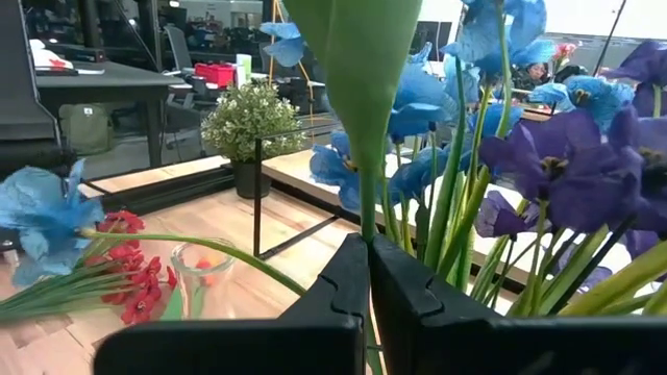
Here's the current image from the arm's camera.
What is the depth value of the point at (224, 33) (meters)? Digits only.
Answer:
3.74
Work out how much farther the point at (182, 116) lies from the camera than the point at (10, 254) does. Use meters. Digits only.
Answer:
2.84
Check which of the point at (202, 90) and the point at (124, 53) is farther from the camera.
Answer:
point at (124, 53)
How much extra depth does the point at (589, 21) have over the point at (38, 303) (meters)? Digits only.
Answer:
2.61
